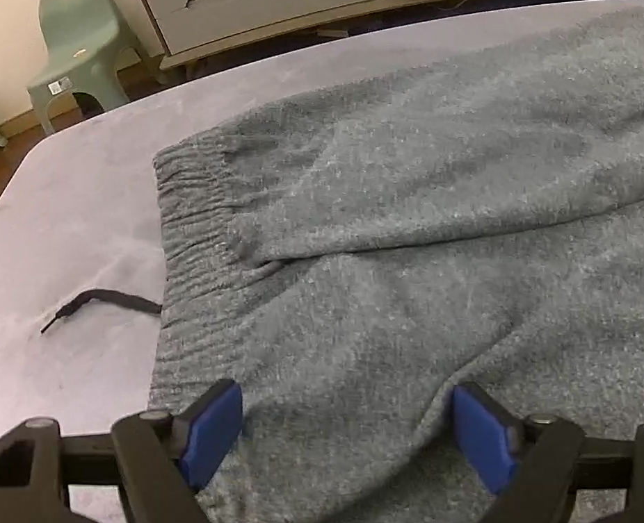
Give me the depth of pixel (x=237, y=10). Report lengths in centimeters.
The camera is 116.1cm from pixel (x=237, y=10).
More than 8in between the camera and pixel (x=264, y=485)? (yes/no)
No.
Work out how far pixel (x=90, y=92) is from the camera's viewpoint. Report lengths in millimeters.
Somewhere near 1304mm.
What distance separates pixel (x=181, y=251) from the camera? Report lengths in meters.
Maybe 0.238m.
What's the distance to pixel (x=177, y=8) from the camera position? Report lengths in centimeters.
Roughly 115.6cm.
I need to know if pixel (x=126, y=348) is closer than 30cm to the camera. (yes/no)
Yes.
